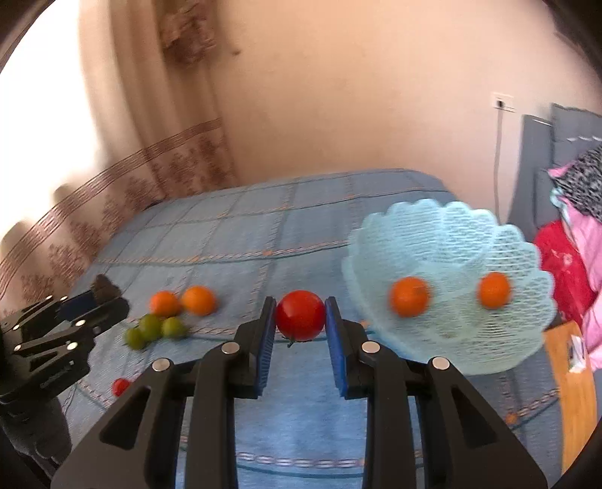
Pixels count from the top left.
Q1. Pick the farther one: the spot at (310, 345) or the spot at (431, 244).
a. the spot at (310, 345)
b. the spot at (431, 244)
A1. b

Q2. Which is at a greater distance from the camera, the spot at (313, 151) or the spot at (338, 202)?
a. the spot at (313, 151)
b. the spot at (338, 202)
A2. a

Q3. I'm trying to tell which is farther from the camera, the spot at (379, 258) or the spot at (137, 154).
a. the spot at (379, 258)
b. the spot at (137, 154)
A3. b

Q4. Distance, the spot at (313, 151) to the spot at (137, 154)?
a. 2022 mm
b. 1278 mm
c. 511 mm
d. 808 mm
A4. d

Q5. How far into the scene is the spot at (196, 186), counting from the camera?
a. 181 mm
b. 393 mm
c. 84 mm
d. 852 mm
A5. d

